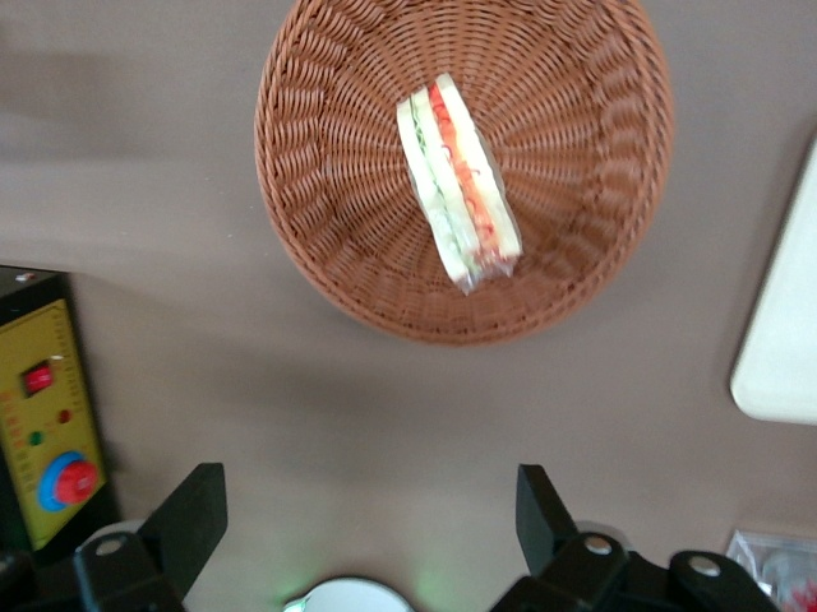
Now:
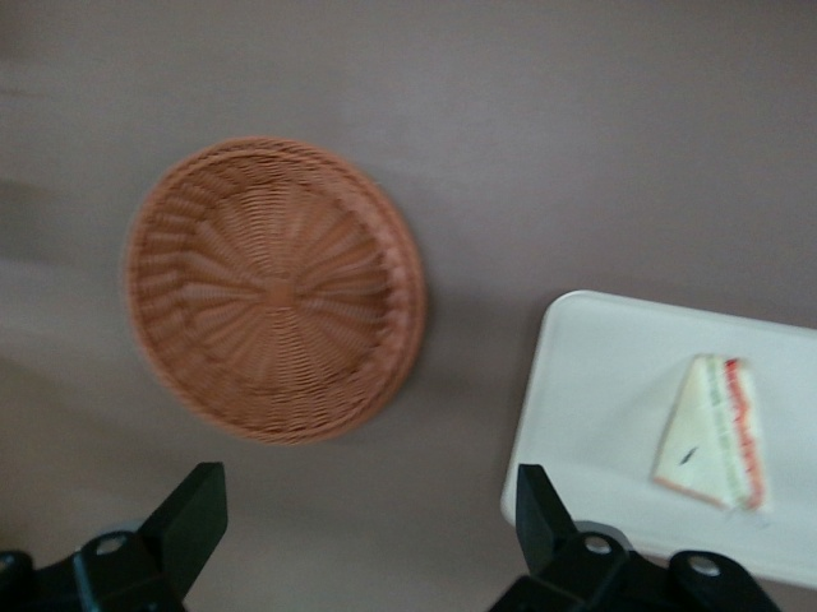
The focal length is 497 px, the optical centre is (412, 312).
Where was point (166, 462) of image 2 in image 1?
[316, 382]
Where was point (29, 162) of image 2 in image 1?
[99, 19]
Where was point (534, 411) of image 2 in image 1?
[781, 276]
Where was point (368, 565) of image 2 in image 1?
[558, 473]
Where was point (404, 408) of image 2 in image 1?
[608, 290]
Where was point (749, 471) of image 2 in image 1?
out of view
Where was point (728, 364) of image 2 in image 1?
out of view
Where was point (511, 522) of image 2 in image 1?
[736, 412]
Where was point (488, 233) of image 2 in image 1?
[741, 36]
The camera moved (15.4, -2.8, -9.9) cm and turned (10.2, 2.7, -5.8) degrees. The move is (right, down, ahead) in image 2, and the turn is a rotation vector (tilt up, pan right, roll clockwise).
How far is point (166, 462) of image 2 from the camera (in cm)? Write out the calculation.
Match in image 1: (316, 382)
Lens distortion: small
Corrected for the turn = (316, 382) rotated by (-10.2, -2.7, 5.8) degrees = (275, 465)
Disparity in x = 275 - 166 = 109 px
Pixels from centre = 275 - 412 = -137 px
Depth = (focal length * move right - pixels from centre * move ahead) / disparity = (497 * 15.4 - (-137) * (-9.9)) / 109 = (7653.8 - 1356.3) / 109 = 6297.5 / 109 = 57.8 cm
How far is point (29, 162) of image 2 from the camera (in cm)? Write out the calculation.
Match in image 1: (99, 19)
Lens distortion: small
Corrected for the turn = (99, 19) rotated by (-10.2, -2.7, 5.8) degrees = (120, 93)
Disparity in x = 120 - 29 = 91 px
Pixels from centre = 120 - 412 = -292 px
Depth = (focal length * move right - pixels from centre * move ahead) / disparity = (497 * 15.4 - (-292) * (-9.9)) / 91 = (7653.8 - 2890.8) / 91 = 4763 / 91 = 52.3 cm
